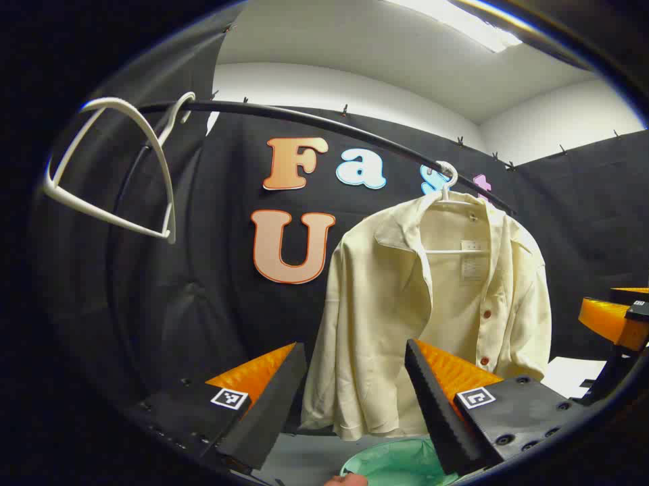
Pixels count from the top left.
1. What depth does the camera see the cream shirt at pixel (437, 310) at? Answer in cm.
The depth is 30.7 centimeters.
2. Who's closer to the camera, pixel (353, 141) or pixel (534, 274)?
Pretty sure it's pixel (534, 274).
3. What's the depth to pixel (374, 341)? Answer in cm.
32.0 centimeters from the camera.
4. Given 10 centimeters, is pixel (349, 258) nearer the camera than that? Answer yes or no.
No
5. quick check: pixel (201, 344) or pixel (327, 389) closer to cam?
pixel (327, 389)
